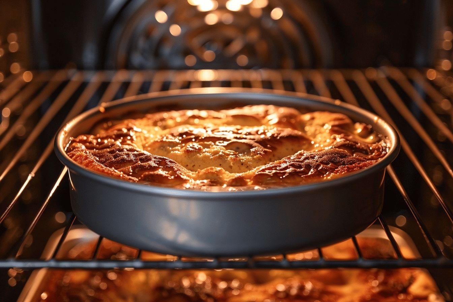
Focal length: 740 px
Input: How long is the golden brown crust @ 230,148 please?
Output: About 25.7 cm, I think.
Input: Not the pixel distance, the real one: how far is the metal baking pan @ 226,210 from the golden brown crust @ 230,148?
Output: approx 11.9 cm
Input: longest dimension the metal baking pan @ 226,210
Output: 20.8 cm.
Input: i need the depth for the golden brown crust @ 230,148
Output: Roughly 58.9 cm from the viewpoint.
